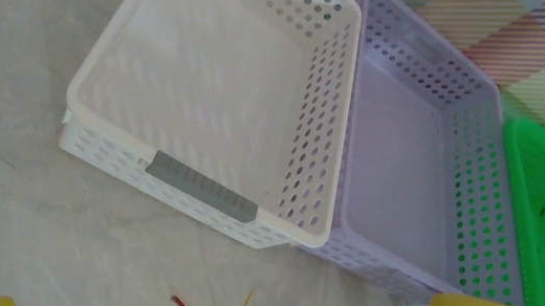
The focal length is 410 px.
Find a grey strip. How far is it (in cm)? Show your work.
Location: (165, 168)
Edge pixels: (151, 160), (255, 216)
Apparent span = sqrt((255 - 151)**2 + (216 - 160)**2) = 118 px
Physical span ~ 7.9 cm
Depth = focal length * physical span / apparent span = 410 * 7.9 / 118 = 27.4 cm
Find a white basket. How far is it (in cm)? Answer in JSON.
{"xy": [209, 96], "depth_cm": 39.9}
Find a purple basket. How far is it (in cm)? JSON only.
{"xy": [423, 223], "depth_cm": 50.2}
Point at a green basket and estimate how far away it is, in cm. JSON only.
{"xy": [532, 149], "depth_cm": 56.1}
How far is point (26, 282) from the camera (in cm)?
27.1
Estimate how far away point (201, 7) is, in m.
0.436
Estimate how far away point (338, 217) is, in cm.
32.6
